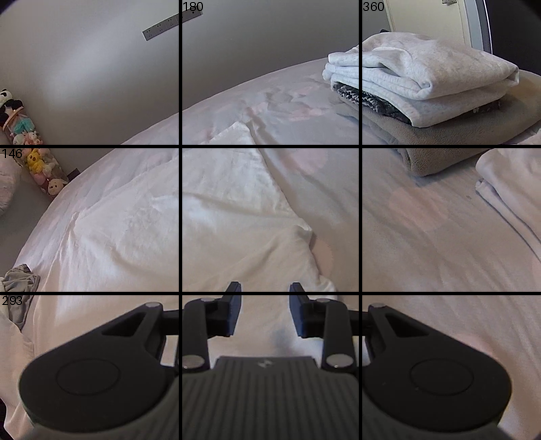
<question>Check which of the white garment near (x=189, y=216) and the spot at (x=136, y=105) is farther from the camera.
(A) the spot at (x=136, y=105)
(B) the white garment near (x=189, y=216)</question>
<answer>(A) the spot at (x=136, y=105)</answer>
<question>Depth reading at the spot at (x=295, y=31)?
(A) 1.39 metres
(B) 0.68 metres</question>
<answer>(A) 1.39 metres</answer>
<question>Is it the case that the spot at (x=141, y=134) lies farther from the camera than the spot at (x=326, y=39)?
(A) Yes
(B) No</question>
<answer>(B) No</answer>
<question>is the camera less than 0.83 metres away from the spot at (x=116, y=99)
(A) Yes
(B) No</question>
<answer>(B) No</answer>
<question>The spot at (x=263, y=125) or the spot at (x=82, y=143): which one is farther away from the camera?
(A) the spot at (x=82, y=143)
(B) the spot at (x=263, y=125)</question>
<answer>(A) the spot at (x=82, y=143)</answer>
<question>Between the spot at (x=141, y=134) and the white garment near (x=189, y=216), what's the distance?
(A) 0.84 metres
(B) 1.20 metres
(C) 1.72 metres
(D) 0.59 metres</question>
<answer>(A) 0.84 metres</answer>
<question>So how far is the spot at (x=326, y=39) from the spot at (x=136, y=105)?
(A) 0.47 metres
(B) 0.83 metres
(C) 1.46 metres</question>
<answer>(C) 1.46 metres</answer>
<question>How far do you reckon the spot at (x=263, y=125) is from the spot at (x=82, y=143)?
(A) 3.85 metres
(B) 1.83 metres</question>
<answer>(B) 1.83 metres</answer>
